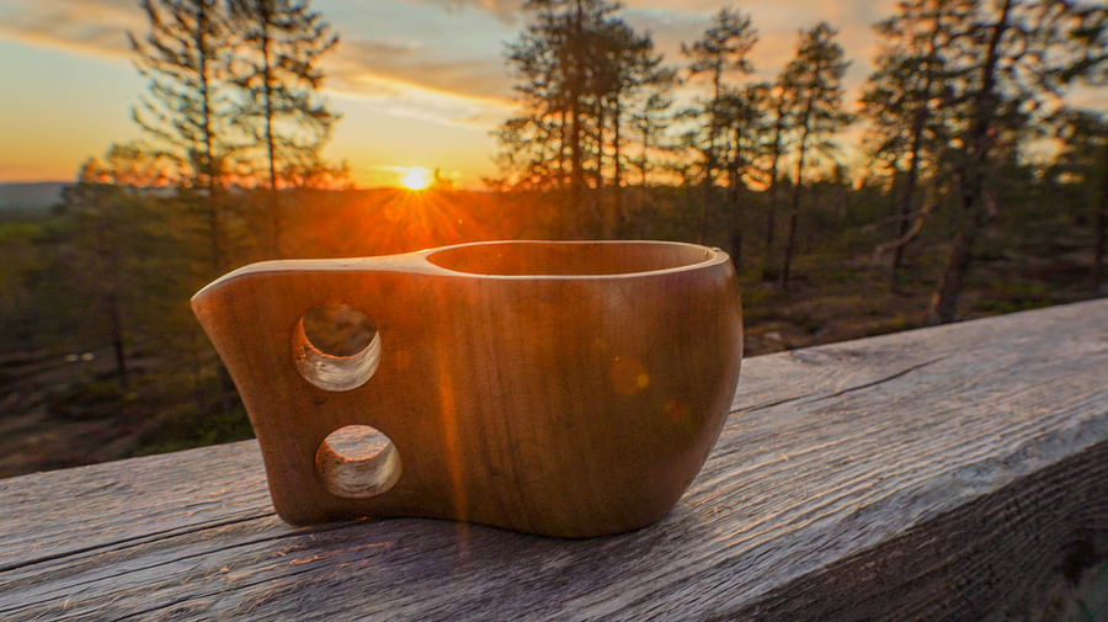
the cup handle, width 2 inches
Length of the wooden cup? 5 inches
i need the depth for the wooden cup 6 inches
